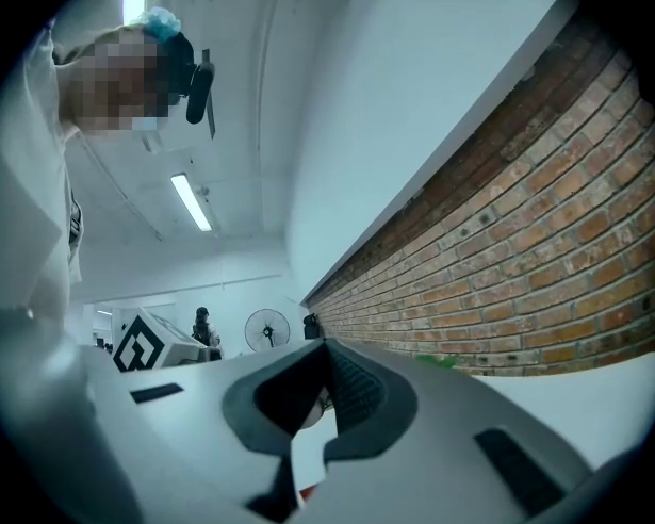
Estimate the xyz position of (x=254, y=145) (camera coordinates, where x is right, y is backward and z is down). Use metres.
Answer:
(-0.959, -1.716, -1.530)

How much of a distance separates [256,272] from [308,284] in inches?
63.09

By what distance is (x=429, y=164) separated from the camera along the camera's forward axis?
43.6cm

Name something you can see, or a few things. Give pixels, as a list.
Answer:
- brick wall (535, 254)

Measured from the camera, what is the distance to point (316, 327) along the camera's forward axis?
90.32 inches

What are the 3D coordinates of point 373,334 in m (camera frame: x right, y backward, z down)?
(0.332, -1.087, 0.529)

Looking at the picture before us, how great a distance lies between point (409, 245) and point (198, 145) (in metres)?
2.551

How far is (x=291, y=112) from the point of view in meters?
1.385

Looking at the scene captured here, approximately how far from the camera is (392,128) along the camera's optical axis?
19.68 inches

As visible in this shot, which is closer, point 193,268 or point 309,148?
point 309,148

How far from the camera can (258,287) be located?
9.975 feet

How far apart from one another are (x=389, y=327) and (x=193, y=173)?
117.96 inches

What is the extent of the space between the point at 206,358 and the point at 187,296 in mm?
3581

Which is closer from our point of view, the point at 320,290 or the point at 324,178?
the point at 324,178

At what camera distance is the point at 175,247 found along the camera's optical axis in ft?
8.963

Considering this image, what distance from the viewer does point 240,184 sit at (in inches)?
86.62

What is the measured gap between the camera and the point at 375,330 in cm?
105.8

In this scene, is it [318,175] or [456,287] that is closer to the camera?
[456,287]
